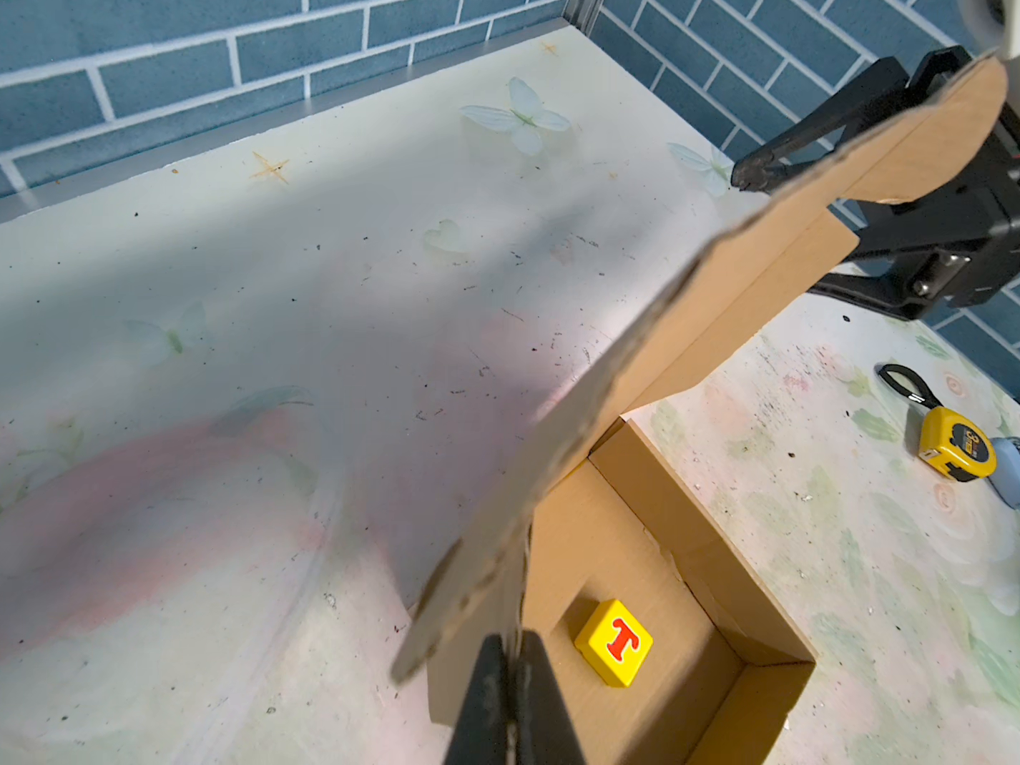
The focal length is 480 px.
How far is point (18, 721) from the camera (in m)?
0.194
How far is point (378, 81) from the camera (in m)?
0.468
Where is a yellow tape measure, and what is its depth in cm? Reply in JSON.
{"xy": [953, 447], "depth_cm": 42.3}
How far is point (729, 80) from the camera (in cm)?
60.8
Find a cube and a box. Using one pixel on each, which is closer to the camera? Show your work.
Cube: at (614, 644), depth ≈ 25.8 cm
Box: at (591, 527), depth ≈ 30.2 cm
Depths: 25.8 < 30.2
Closer: cube
